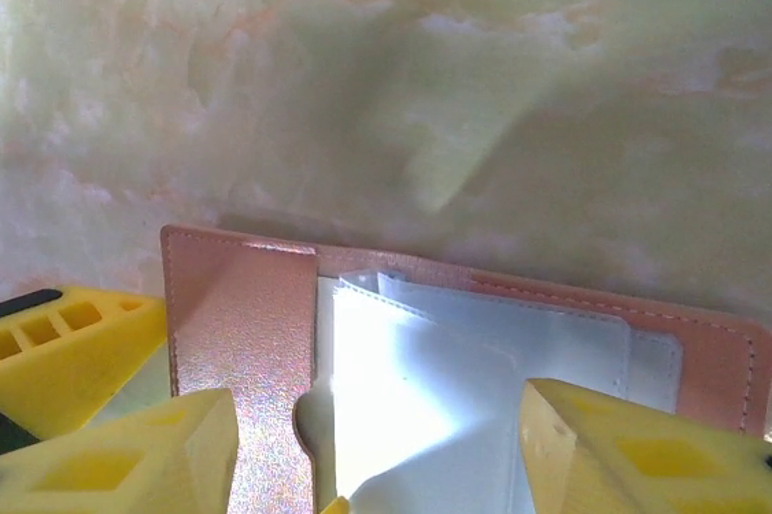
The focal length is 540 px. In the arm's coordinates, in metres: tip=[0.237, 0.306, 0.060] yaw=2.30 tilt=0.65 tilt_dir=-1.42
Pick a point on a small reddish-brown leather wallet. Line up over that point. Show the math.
Small reddish-brown leather wallet: pixel (240, 291)
Spot straight below the gripper: (465, 339)
Offset right in the picture ≈ -0.071 m
Offset up in the picture ≈ 0.003 m
Picture right, in the arm's axes = (cos(yaw), sin(yaw)) = (cos(2.30), sin(2.30)) = (-0.666, 0.746)
Picture up, in the arm's axes = (-sin(yaw), cos(yaw)) = (-0.746, -0.666)
Move = offset right * picture right + offset up * picture up = -0.071 * (-0.666, 0.746) + 0.003 * (-0.746, -0.666) = (0.045, -0.055) m
Target = tip + move = (0.237, 0.306) + (0.045, -0.055) = (0.282, 0.251) m
Distance to move = sqrt(0.045^2 + (-0.055)^2) = 0.071 m
Lined up before moving (within 0.02 m)? 0.071 >= 0.02, so no
